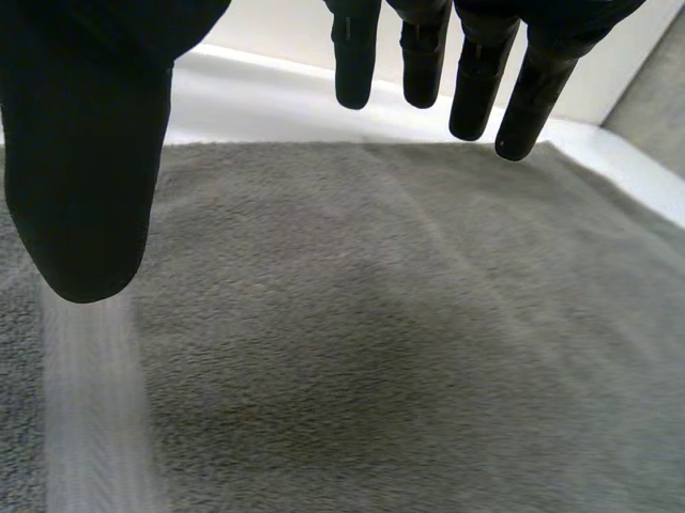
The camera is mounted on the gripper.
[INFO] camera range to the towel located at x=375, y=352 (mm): 221
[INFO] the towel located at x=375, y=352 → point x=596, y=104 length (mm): 799
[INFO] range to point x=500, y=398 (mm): 219
